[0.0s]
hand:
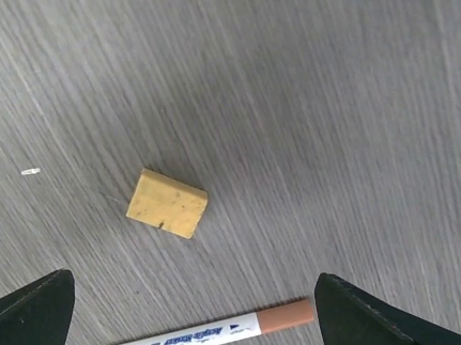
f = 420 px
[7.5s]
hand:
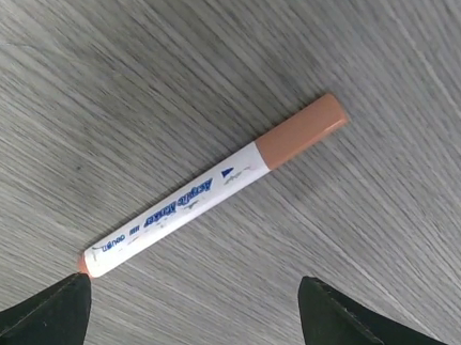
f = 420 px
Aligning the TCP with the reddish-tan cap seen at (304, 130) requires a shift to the right.
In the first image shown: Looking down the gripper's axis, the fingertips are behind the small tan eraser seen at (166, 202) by 5 cm.
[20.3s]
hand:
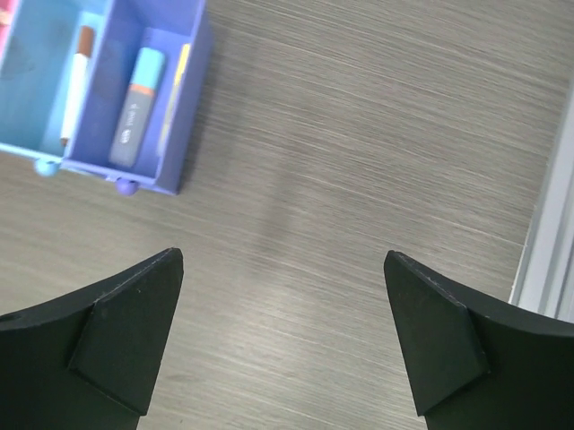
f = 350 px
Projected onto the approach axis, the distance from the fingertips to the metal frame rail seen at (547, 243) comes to 13 cm.
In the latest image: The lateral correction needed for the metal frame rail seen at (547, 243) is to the right.
